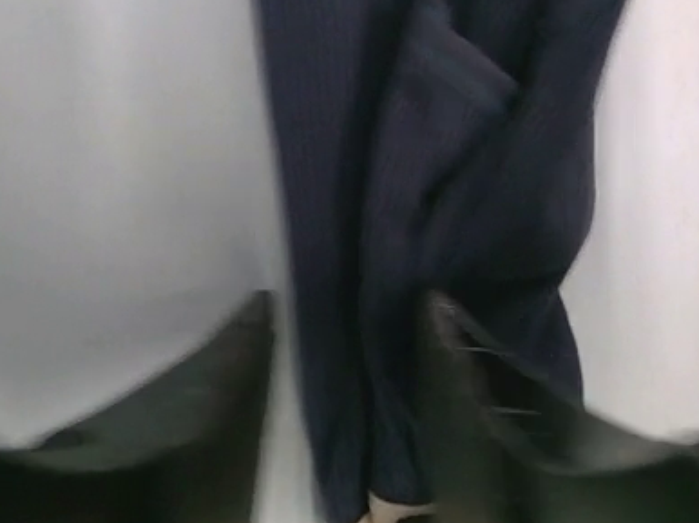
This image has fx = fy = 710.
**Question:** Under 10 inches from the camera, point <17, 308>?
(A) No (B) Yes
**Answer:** B

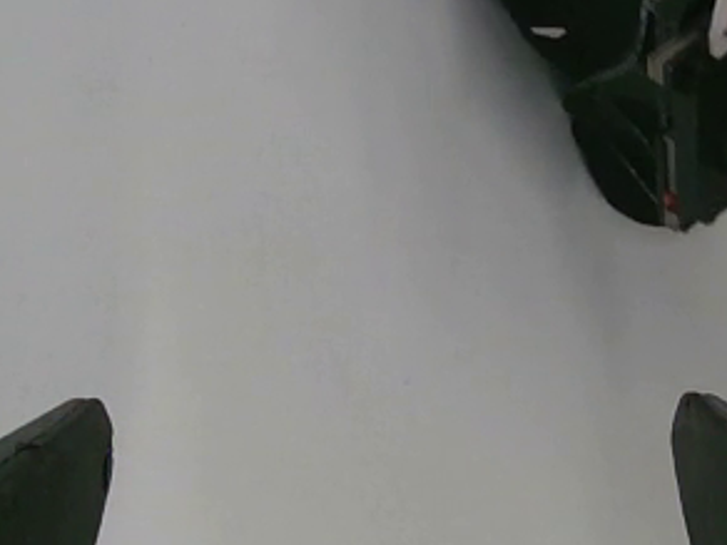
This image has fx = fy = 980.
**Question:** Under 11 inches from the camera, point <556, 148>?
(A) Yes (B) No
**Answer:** B

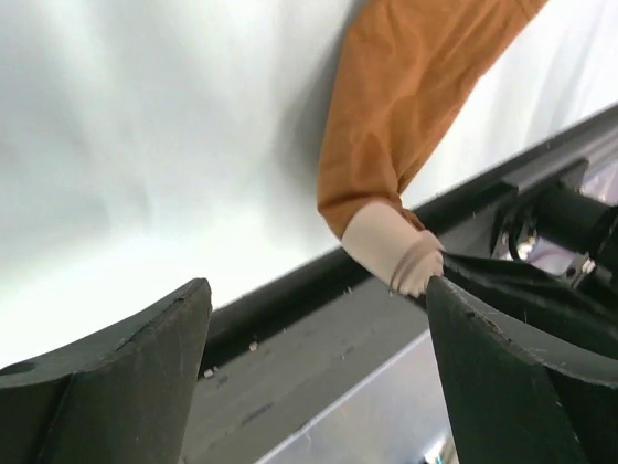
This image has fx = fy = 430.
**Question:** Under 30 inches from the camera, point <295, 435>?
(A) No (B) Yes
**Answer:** B

